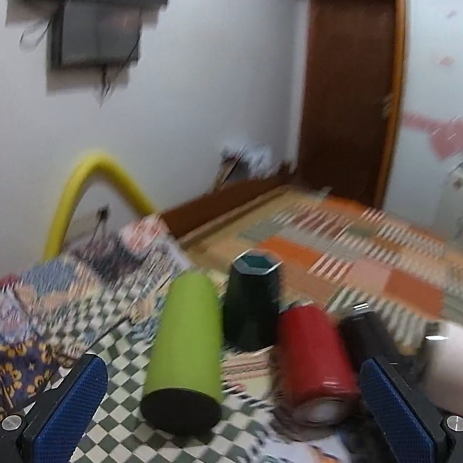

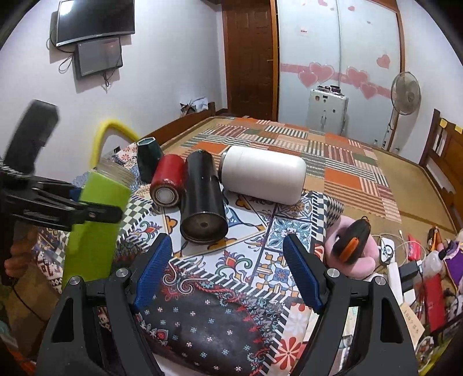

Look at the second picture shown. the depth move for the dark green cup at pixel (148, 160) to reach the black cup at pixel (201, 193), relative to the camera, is closer
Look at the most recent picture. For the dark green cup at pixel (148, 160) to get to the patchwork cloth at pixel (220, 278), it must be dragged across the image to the right.
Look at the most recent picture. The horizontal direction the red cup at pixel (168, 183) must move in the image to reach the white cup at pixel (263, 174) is right.
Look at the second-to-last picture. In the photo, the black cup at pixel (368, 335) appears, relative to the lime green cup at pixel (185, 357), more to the right.
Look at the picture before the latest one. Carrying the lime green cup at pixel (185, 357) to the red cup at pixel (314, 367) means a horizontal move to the right in the frame.
